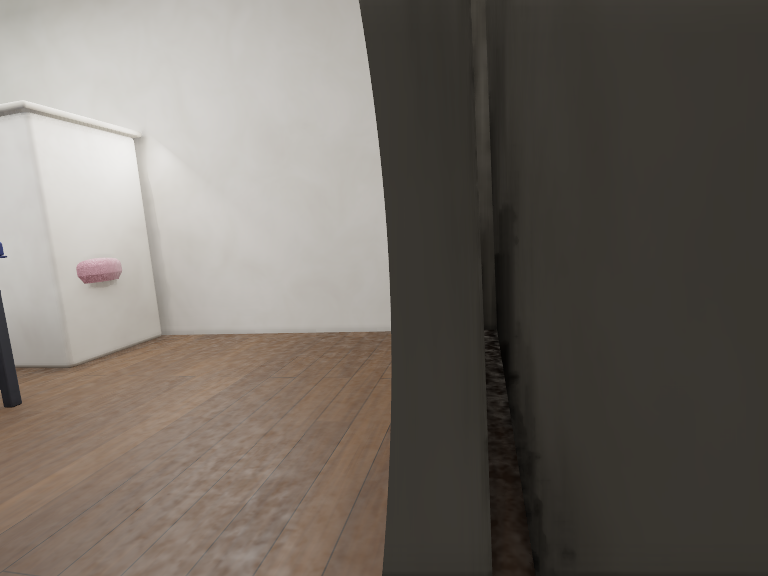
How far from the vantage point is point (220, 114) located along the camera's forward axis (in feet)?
9.483

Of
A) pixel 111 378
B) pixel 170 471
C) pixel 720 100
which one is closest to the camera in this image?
pixel 720 100

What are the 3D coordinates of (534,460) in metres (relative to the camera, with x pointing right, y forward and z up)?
(0.264, 0.743, -0.302)

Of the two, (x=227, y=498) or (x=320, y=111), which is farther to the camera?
(x=320, y=111)

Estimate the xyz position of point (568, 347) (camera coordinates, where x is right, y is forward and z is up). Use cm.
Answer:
(17.3, 39.8, -5.6)

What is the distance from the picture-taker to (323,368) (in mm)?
2155

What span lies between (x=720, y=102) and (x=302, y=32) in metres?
3.057

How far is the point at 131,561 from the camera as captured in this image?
918 millimetres

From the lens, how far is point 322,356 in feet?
7.775

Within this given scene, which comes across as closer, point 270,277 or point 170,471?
point 170,471

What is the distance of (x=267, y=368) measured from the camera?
222.2cm

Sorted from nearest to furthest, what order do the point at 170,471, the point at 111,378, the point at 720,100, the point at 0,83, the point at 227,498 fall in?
1. the point at 720,100
2. the point at 227,498
3. the point at 170,471
4. the point at 111,378
5. the point at 0,83

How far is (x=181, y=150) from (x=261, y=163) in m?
0.623

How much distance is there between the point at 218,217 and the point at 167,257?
531 millimetres

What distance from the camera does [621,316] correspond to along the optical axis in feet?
0.789

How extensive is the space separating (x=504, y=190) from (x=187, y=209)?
98.91 inches

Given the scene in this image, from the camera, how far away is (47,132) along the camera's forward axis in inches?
94.09

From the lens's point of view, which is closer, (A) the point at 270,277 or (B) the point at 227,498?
(B) the point at 227,498

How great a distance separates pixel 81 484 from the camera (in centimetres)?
123.8

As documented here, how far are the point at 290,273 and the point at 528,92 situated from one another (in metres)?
2.489

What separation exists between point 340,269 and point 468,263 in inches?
108.16

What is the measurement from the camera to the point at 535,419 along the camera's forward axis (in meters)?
0.701

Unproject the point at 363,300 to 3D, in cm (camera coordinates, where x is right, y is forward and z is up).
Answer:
(-13.8, 285.9, -8.4)
